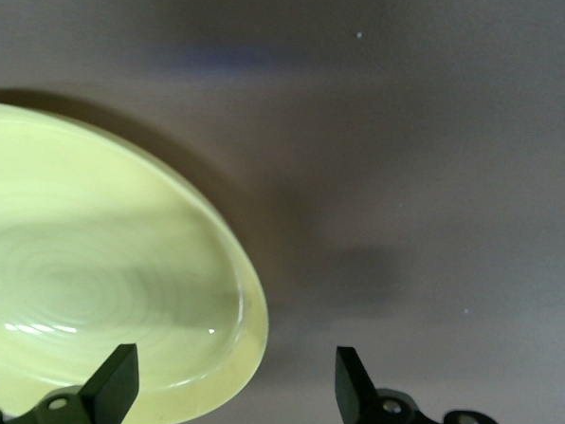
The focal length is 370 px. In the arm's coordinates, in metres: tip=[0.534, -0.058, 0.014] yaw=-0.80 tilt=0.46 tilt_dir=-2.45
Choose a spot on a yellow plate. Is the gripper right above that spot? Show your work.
Yellow plate: pixel (92, 250)
Spot straight below the gripper: (242, 331)
Gap right in the picture ≈ -0.063 m
Gap up in the picture ≈ 0.044 m
Picture right, in the arm's axes = (cos(yaw), sin(yaw)) = (cos(-0.80), sin(-0.80)) = (0.697, -0.717)
Picture up, in the arm's axes = (-sin(yaw), cos(yaw)) = (0.717, 0.697)
Move = gap right × picture right + gap up × picture up = -0.063 × (0.697, -0.717) + 0.044 × (0.717, 0.697) = (-0.012, 0.076) m
New position = tip + move = (0.534, -0.058) + (-0.012, 0.076) = (0.522, 0.018) m
Length of the move = √((-0.012)² + 0.076²) = 0.077 m
Lined up (within 0.02 m)? 0.077 ≥ 0.02, so no
